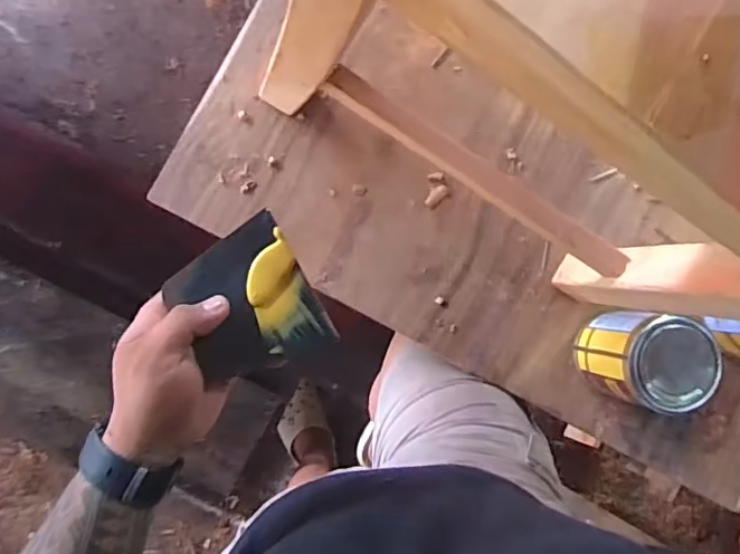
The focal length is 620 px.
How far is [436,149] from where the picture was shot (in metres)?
0.61

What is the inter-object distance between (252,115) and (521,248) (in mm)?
358

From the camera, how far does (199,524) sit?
1446 millimetres

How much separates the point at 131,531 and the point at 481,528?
0.801 ft

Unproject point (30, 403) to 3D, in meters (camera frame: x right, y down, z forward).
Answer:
(-0.679, 0.254, 1.248)

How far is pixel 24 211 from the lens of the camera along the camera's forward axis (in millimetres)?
1048

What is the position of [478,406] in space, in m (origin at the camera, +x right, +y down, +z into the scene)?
(0.126, 0.150, 0.723)

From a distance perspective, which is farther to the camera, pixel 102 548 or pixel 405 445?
pixel 405 445

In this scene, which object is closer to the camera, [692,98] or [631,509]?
[692,98]

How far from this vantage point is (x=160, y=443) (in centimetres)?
43.1

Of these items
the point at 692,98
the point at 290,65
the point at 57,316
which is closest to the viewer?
the point at 692,98

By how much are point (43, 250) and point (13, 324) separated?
0.18 meters

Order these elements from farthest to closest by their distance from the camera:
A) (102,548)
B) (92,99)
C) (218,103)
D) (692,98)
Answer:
(92,99) > (218,103) > (102,548) > (692,98)

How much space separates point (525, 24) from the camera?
0.30 m

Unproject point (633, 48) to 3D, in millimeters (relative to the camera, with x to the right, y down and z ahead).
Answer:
(130, -113, 308)

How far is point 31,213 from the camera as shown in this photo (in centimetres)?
106.1

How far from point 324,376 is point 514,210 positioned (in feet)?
2.98

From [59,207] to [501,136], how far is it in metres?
0.80

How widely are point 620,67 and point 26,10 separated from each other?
140.2 cm

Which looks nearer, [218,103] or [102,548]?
[102,548]

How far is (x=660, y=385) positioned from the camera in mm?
652

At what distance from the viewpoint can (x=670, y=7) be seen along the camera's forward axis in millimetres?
310

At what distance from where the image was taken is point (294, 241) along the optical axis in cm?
72.9
